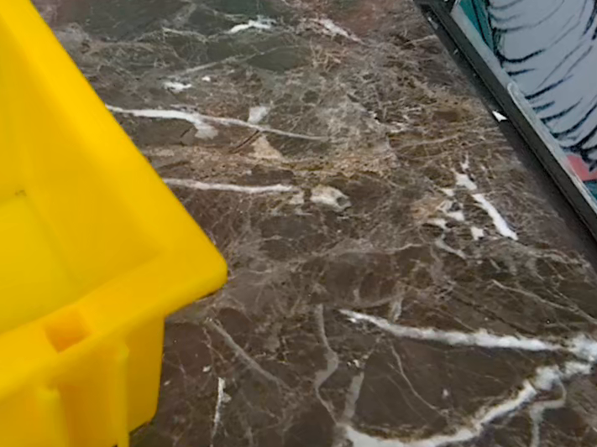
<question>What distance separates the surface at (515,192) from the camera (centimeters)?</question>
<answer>Estimated at 27.9 centimeters.</answer>
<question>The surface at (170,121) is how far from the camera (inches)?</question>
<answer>About 10.2 inches.</answer>
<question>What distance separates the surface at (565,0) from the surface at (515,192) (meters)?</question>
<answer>Straight line: 0.169 meters.</answer>
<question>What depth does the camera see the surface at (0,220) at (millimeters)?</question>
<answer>That's 194 millimeters.</answer>
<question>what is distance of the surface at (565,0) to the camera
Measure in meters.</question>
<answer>It's about 0.386 meters away.</answer>
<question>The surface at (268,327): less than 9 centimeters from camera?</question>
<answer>no</answer>
